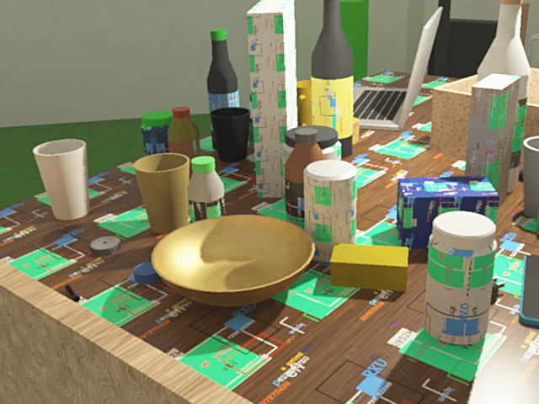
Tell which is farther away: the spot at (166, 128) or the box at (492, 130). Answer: the spot at (166, 128)
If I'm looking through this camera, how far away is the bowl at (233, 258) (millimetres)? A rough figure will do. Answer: ~804 mm
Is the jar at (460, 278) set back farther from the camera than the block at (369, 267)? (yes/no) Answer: no
